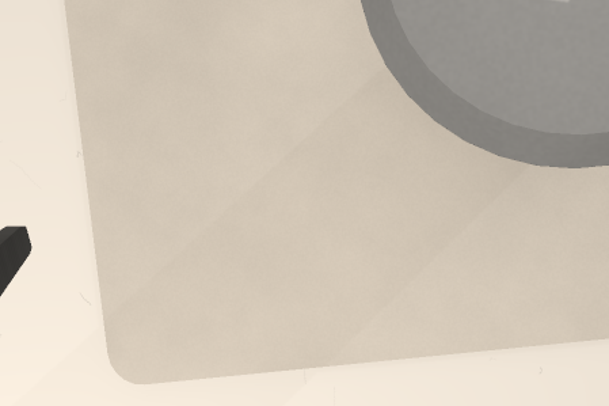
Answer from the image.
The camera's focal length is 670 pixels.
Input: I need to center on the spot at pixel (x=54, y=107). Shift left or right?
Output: left
